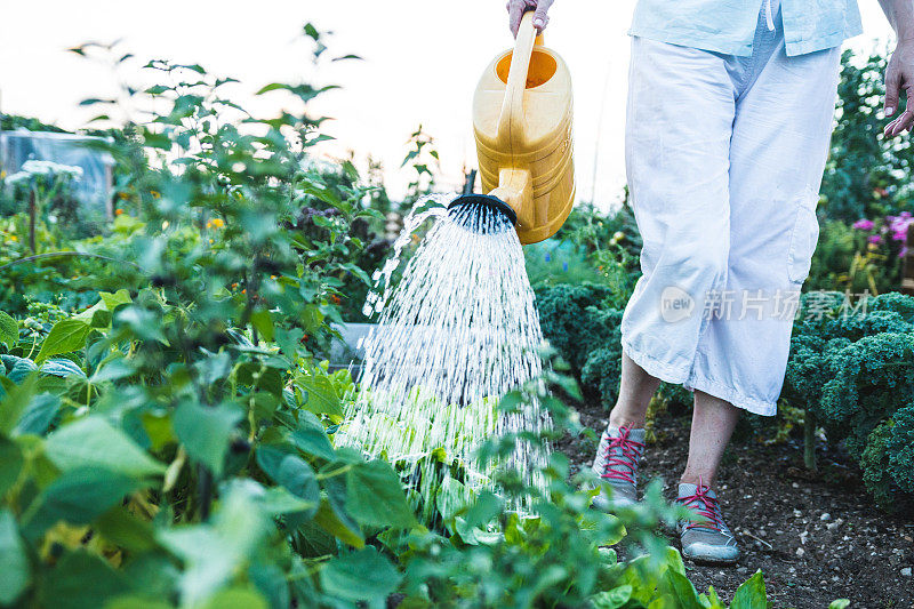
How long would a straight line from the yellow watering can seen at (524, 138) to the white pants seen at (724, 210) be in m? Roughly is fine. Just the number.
0.4

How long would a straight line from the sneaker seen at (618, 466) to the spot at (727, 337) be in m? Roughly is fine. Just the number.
0.3

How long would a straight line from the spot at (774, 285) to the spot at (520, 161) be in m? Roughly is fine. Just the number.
0.5

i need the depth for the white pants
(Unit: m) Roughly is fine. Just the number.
1.6

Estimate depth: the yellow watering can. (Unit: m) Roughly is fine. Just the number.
1.6

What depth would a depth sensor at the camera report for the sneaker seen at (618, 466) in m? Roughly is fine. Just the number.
1.8

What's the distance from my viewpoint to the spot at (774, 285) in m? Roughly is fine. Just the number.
1.7

